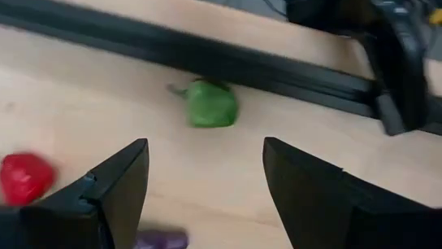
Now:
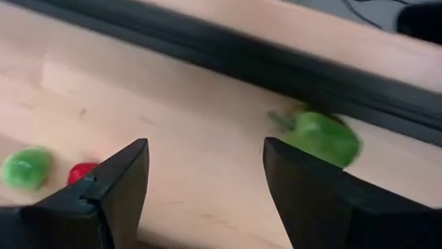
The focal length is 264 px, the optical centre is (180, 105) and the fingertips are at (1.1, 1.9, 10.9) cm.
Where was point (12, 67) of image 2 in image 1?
out of view
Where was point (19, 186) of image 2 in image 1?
out of view
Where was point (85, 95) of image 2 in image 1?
[12, 91]
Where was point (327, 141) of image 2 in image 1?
[211, 102]
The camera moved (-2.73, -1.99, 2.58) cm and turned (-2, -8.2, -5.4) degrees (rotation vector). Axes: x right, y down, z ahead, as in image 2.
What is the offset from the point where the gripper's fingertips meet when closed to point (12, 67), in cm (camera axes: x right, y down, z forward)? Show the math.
In image 1: out of view, so can't triangulate
Depth ≈ 17.4 cm
Right of the camera = (x − centre x) × depth ÷ focal length = (12 − 180) × 17.4 ÷ 264 = -11.1 cm
Down from the camera = (y − centre y) × depth ÷ focal length = (67 − 105) × 17.4 ÷ 264 = -2.5 cm
Offset = (right, down, depth) − fingertips = (-11.1, -2.5, 17.4) − (1.1, 1.9, 10.9) = (-12.2, -4.4, 6.5) cm
Between the fingers? no
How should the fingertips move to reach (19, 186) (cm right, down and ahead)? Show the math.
In image 1: out of view, so can't triangulate
Depth ≈ 17.2 cm
Right of the camera ≈ -10.6 cm
Down from the camera ≈ 5.4 cm
Offset = (right, down, depth) − fingertips = (-10.6, 5.4, 17.2) − (1.1, 1.9, 10.9) = (-11.7, 3.5, 6.3) cm
Between the fingers? no
